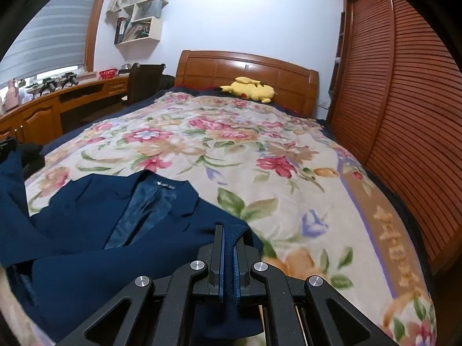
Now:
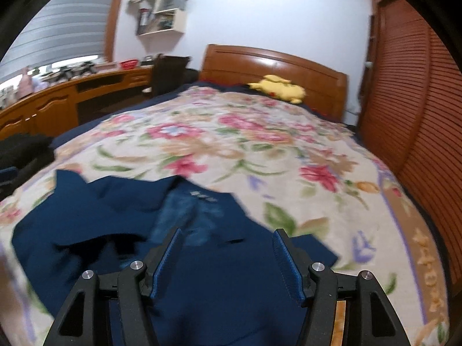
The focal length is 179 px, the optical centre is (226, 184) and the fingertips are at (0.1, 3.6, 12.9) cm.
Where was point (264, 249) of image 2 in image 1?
[211, 222]
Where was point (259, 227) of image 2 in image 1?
[209, 205]
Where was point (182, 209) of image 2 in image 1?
[149, 195]
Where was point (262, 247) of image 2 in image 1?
[210, 220]
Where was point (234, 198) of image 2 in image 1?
[191, 184]
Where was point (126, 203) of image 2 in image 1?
[104, 193]
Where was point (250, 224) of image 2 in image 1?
[201, 203]
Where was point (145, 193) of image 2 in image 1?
[120, 185]
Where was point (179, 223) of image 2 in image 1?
[145, 205]
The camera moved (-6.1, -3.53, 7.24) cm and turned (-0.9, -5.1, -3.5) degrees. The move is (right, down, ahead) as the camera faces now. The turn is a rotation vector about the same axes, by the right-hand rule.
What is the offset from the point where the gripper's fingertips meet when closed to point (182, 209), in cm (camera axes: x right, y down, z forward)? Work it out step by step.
Match in image 1: (149, 195)
Lens distortion: small
Corrected for the turn = (149, 195) rotated by (0.9, 5.1, 3.5) degrees = (167, 188)
Shift in y = 188 - 209 = -21 px
Pixels from centre = 188 - 184 = 4 px
Depth = (focal length * move down - pixels from centre * move ahead) / shift = (179 * (-3.53) - 4 * 7.24) / (-21) = (-631.87 - 28.96) / (-21) = -660.83 / (-21) = 31.5 cm
Right of the camera: about -8.0 cm
Down from the camera: about 4.4 cm
Offset = (right, down, depth) - fingertips = (-8.0, 4.4, 31.5) - (0.1, 3.6, 12.9) = (-8.1, 0.8, 18.6) cm
Between the fingers? no
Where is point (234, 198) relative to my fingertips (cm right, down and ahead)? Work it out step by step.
Match in image 1: (191, 184)
Lens distortion: small
Corrected for the turn = (191, 184) rotated by (0.9, 5.1, 3.5) degrees = (207, 180)
Shift in x = 207 - 234 = -27 px
Pixels from centre = 207 - 226 = -19 px
Depth = (focal length * move right - pixels from centre * move ahead) / shift = (179 * (-6.1) - (-19) * 7.24) / (-27) = (-1091.9 - (-137.56)) / (-27) = -954.34 / (-27) = 35.3 cm
Right of the camera = (x - centre x) * depth / focal length = (234 - 226) * 35.3 / 179 = 1.6 cm
Down from the camera = (y - centre y) * depth / focal length = (198 - 184) * 35.3 / 179 = 2.8 cm
Offset = (right, down, depth) - fingertips = (1.6, 2.8, 35.3) - (0.1, 3.6, 12.9) = (1.5, -0.8, 22.4) cm
Between the fingers? no
